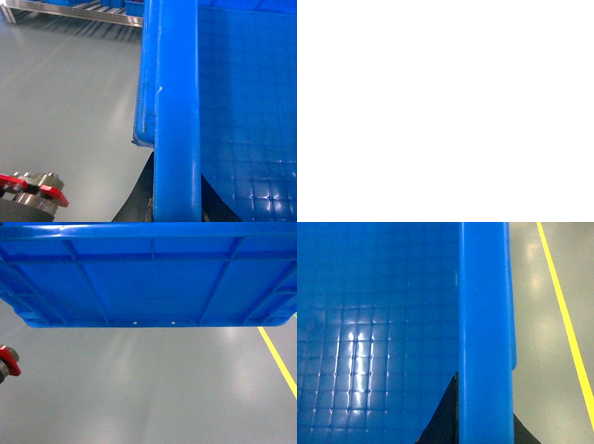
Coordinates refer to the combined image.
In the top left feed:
Q: Out of the surface at (146, 115) and the surface at (276, 158), which is closer in?
A: surface at (146, 115)
Q: What distance separates the surface at (175, 76) from the camera (centimetres)? Number only.
A: 6.8
Q: What's the distance from my viewpoint to the surface at (230, 119) (centimetres)? Number only.
A: 23.4
Q: What's the depth to the surface at (212, 69) (centimetres)? Number only.
A: 24.8
